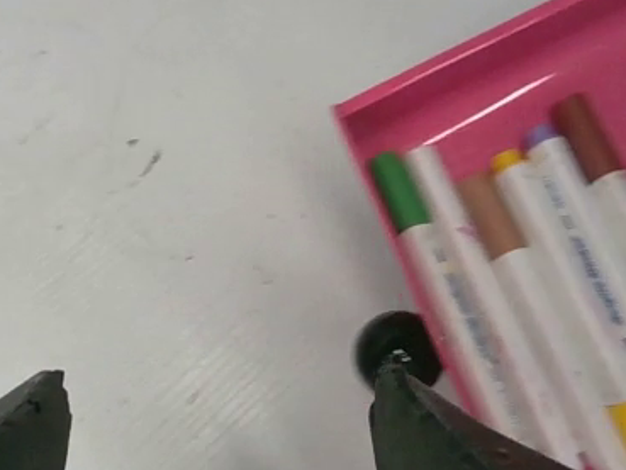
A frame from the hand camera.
Question: what is distance of the spot at pixel (343, 199) to the camera
Options: 15.3 inches | 33.4 inches | 73.1 inches
Answer: 15.3 inches

Question: what is distance of the spot at pixel (180, 41) to the camera
Options: 16.1 inches | 27.3 inches | 5.6 inches | 9.5 inches
Answer: 16.1 inches

Question: what is distance of the spot at pixel (178, 165) to the camera
Options: 8.2 inches | 29.0 inches | 15.4 inches
Answer: 15.4 inches

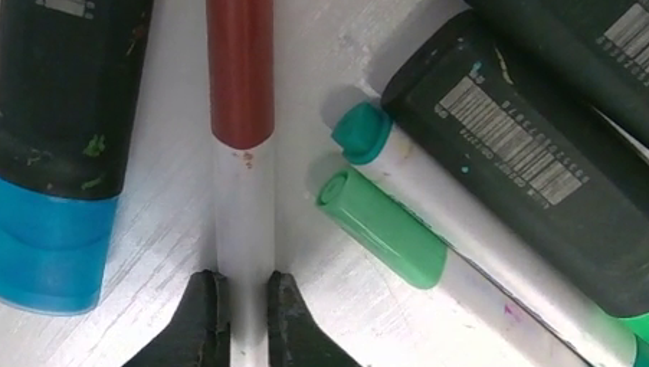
Question: what is distance of the spot at pixel (479, 81) to the camera
Options: 1.3 inches | 2.4 inches | 0.7 inches | 4.4 inches
Answer: 4.4 inches

Question: what is distance of the spot at pixel (82, 79) to the camera
Options: 2.0 inches | 4.2 inches
Answer: 4.2 inches

Question: what is distance of the spot at pixel (49, 150) to the camera
Options: 4.4 inches | 8.5 inches
Answer: 4.4 inches

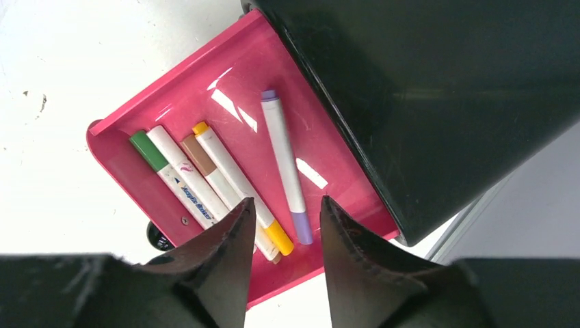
Question: what is distance of the spot at pixel (298, 195) to the camera
Options: 8.7 inches | 5.7 inches
Answer: 8.7 inches

Question: what is distance of the spot at pixel (192, 194) to the camera
Options: 8.8 inches | 0.9 inches | 2.0 inches | 4.2 inches
Answer: 8.8 inches

Question: what is distance of the spot at pixel (306, 190) to the camera
Options: 2.1 inches | 1.0 inches | 9.0 inches | 4.4 inches
Answer: 9.0 inches

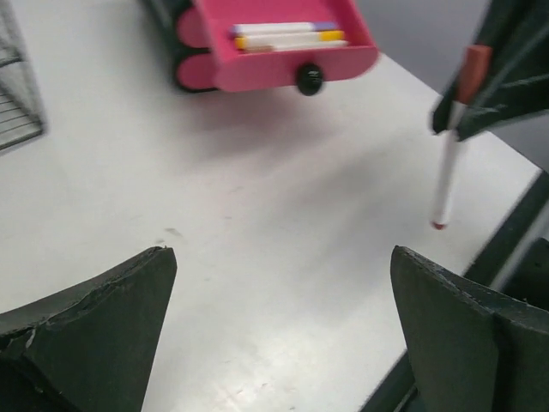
Question: what is distance of the spot at pixel (482, 151) to the camera
Options: 21.3 inches | 11.8 inches
Answer: 21.3 inches

Question: what is distance of the spot at pixel (181, 43) to the camera
Options: 25.2 inches | 16.6 inches
Answer: 16.6 inches

Question: what is distance of the spot at pixel (112, 263) to the camera
Options: 13.3 inches | 7.9 inches
Answer: 13.3 inches

